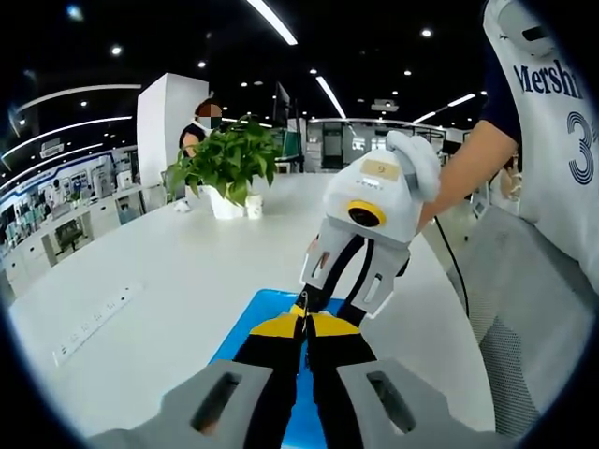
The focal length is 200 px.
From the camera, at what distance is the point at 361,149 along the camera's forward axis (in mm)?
5009

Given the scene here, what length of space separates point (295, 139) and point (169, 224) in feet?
4.731

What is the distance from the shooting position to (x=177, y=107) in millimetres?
2268

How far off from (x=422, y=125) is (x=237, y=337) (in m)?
6.358

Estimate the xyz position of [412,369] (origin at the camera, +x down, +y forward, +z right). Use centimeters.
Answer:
(16.4, 15.6, 12.4)

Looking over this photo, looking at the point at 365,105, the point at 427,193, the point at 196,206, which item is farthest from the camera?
the point at 365,105

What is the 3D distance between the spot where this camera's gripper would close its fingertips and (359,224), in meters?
0.074

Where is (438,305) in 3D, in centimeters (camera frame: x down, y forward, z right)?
(12.6, 24.3, 21.5)

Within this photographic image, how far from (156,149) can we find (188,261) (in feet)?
10.065

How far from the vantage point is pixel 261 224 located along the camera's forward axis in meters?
0.590

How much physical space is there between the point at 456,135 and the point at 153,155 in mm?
7453

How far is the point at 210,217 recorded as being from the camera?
679 mm

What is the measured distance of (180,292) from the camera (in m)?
0.293

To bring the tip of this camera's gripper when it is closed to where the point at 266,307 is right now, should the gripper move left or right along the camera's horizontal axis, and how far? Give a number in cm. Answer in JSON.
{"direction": "left", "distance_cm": 5.1}

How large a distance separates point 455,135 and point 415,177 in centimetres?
667.5

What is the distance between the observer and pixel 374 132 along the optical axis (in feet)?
15.722

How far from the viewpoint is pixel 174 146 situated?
2445 millimetres

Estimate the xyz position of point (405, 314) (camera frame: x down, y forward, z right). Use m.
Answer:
(0.129, 0.240, 0.149)

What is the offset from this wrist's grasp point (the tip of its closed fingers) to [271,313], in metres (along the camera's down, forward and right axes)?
(0.058, 0.128, -0.046)

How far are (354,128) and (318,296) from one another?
18.432 feet

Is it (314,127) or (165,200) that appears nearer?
(165,200)

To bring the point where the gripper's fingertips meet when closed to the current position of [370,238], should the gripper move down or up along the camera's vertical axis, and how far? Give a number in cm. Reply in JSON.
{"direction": "up", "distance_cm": 4.8}

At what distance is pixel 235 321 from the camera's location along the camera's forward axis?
0.806ft

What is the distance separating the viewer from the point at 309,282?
0.168m

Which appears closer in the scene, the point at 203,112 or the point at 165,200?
the point at 203,112

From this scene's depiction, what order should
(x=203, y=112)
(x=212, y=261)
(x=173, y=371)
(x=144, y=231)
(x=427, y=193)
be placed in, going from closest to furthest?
(x=427, y=193) < (x=173, y=371) < (x=212, y=261) < (x=144, y=231) < (x=203, y=112)

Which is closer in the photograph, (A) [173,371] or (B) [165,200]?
(A) [173,371]
